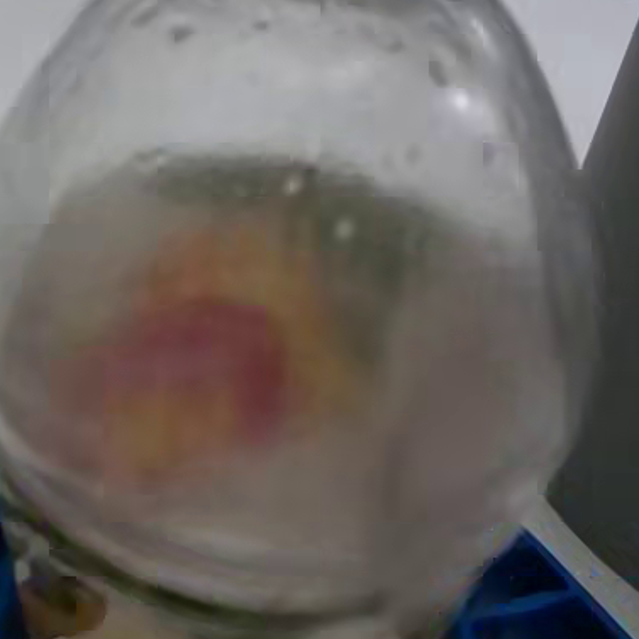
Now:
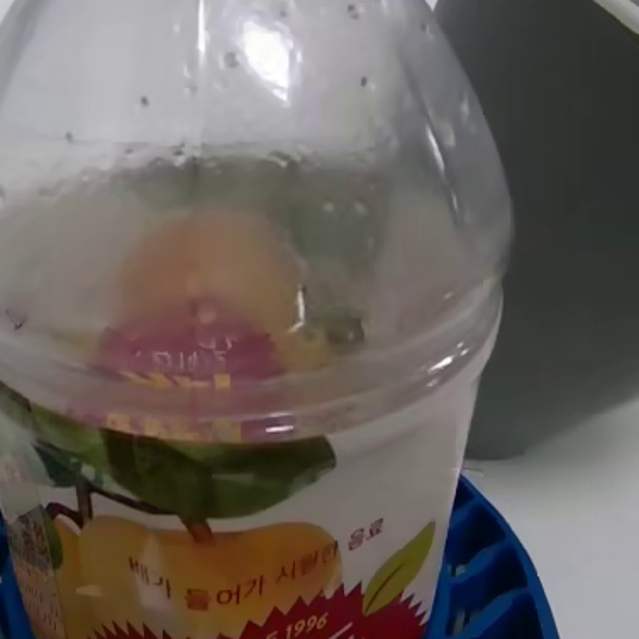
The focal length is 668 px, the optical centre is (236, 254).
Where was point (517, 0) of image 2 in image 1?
out of view
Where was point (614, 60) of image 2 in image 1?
out of view
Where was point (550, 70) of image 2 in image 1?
out of view
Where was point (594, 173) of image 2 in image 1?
out of view
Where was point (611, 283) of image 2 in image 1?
out of view
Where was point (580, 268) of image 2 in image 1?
out of view
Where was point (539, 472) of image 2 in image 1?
out of view
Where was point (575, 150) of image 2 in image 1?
out of view
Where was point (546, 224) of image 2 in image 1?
out of view
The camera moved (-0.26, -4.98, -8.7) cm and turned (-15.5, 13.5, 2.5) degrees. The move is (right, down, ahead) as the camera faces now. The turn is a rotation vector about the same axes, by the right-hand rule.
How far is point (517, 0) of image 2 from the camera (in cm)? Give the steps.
In image 1: out of view, so can't triangulate
Depth ≈ 19.6 cm
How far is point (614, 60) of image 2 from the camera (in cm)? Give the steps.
In image 1: out of view, so can't triangulate
Depth ≈ 17.4 cm
